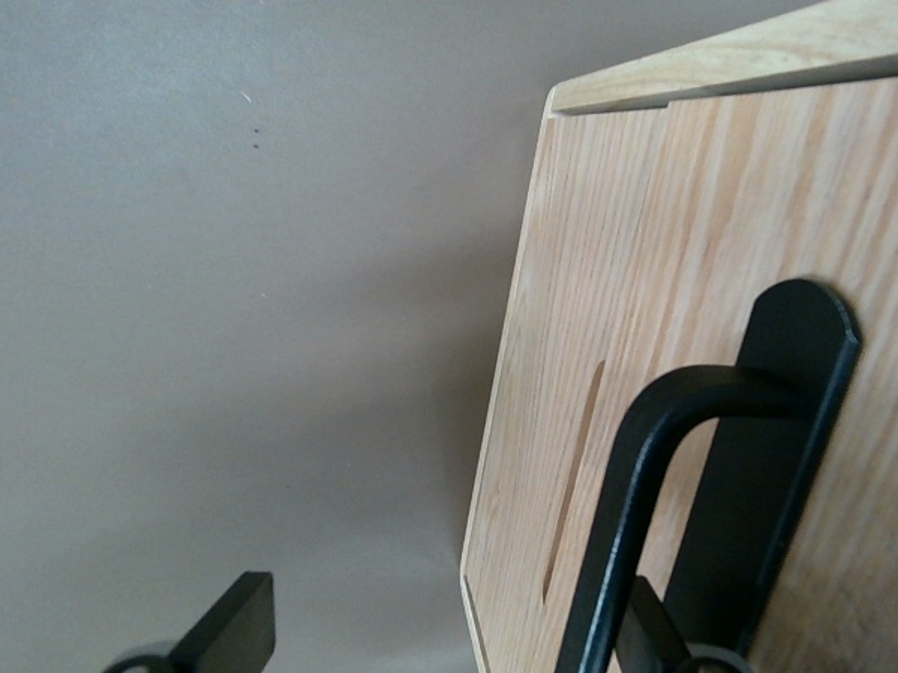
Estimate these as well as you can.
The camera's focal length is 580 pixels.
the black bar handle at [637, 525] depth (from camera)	12.0 cm
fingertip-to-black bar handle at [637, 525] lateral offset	4.4 cm right
